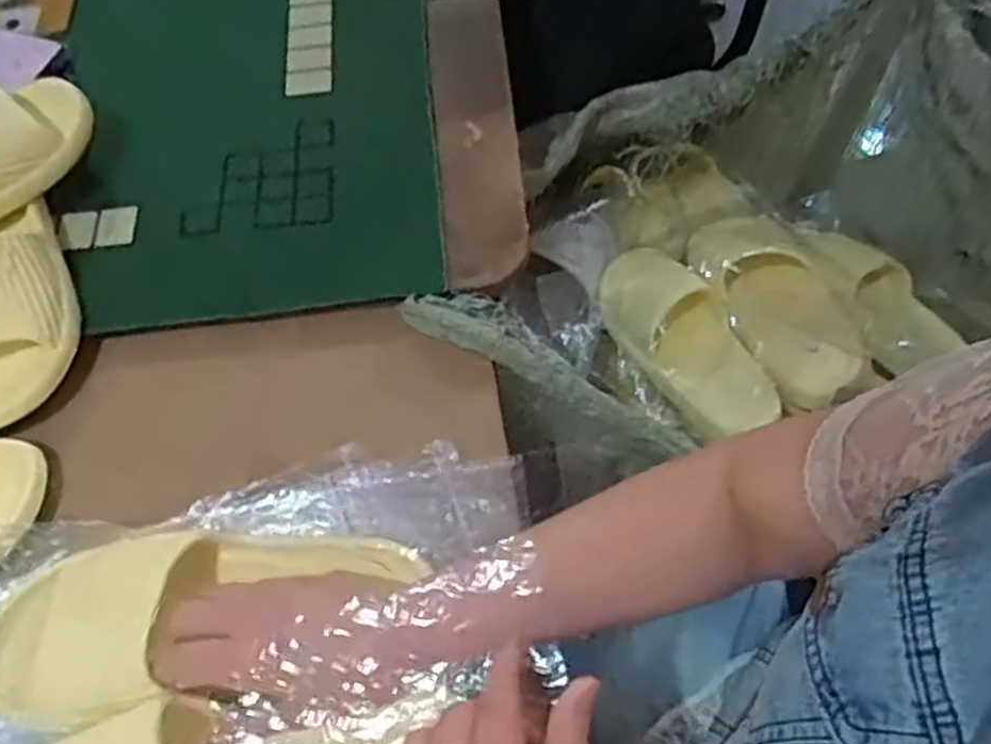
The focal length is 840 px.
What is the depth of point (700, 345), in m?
0.773
